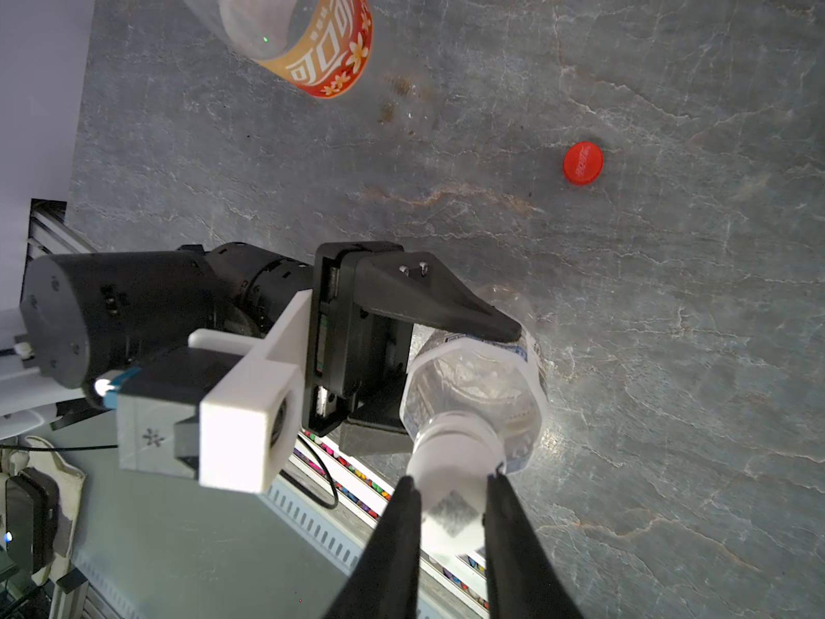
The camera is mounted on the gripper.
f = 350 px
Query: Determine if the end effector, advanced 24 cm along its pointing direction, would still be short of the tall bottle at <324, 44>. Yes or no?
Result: No.
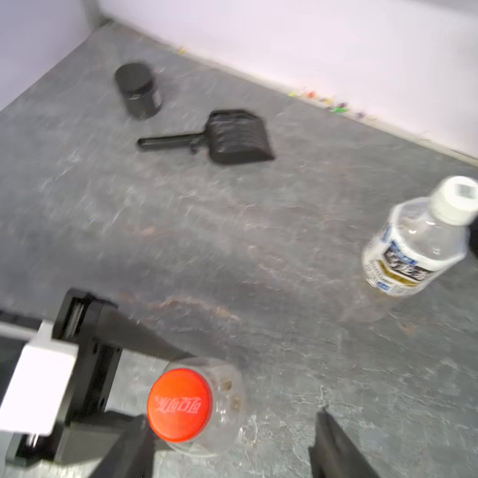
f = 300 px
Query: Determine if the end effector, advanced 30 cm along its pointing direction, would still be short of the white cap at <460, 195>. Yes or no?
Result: No.
